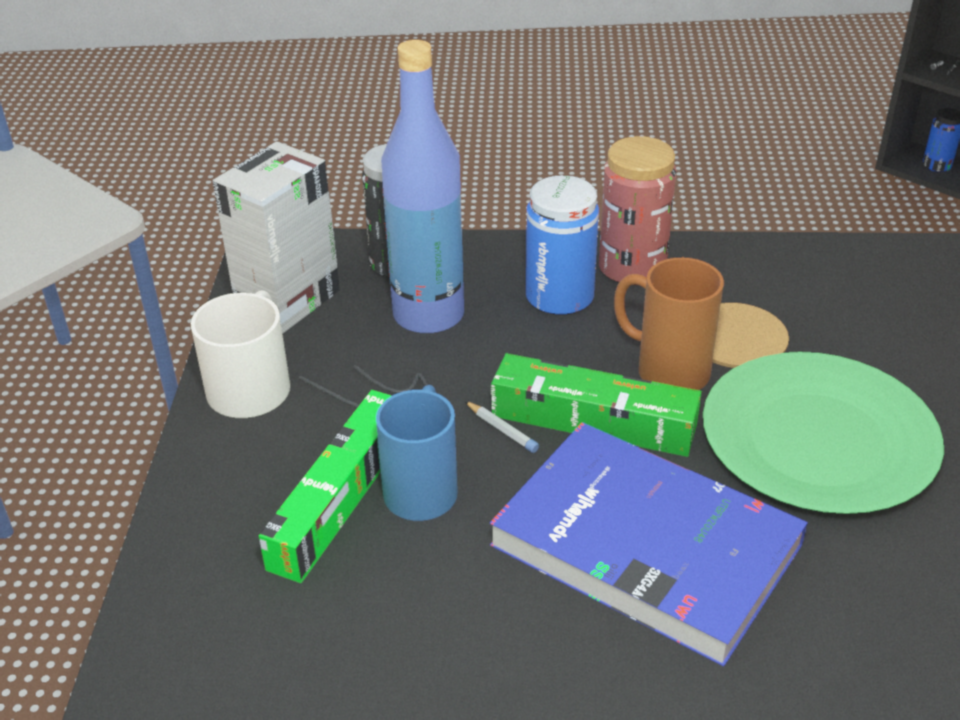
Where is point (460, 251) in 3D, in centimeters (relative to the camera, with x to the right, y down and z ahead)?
(-2.0, -11.0, 122.3)

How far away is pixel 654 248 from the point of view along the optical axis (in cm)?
128.2

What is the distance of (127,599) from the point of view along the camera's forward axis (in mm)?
993

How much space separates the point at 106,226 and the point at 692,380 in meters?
1.219

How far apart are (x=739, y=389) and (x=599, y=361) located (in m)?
0.144

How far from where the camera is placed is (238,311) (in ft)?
3.861

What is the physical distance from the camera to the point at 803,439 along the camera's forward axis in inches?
44.09

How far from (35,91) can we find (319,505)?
2.771 meters

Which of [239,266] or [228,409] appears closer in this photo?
[228,409]

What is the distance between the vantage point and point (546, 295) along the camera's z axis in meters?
1.258

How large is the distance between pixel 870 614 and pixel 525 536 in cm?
28.4

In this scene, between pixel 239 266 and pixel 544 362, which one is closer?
pixel 544 362

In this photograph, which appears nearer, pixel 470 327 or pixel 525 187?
pixel 470 327

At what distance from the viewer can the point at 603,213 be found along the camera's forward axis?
4.212 ft

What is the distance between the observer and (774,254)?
135.6 cm

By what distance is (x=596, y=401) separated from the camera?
3.628 feet

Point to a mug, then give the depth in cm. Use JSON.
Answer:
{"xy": [418, 463], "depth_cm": 101.0}

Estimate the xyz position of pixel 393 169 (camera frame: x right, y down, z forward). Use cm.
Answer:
(-8.2, -18.1, 114.4)

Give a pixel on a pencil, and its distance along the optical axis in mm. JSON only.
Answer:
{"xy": [504, 427], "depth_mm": 1131}
